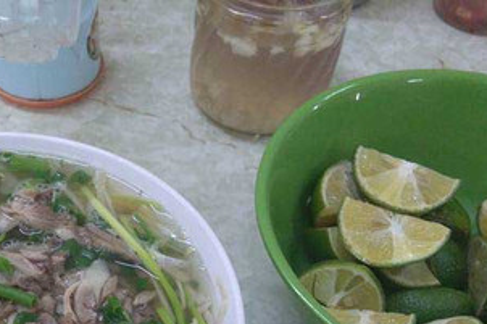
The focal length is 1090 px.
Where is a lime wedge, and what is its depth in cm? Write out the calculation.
Location: (387, 236)
Opposite edges: (337, 223), (441, 245)
Apparent size = sqrt((441 - 337)^2 + (245 - 223)^2) = 106 px
Real size: about 3.7 cm
Depth = focal length * real size / apparent size = 1090 * 3.7 / 106 = 38.0 cm
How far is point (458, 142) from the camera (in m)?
0.424
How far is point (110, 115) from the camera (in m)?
0.477
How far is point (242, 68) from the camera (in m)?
0.441
